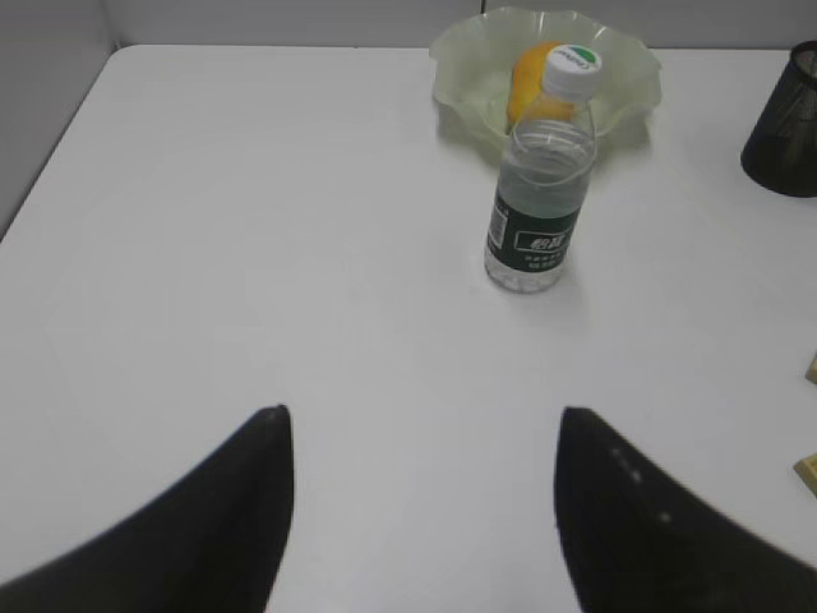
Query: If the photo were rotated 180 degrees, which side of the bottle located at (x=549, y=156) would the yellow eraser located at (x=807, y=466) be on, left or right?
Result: Left
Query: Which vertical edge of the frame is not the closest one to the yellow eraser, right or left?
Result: Left
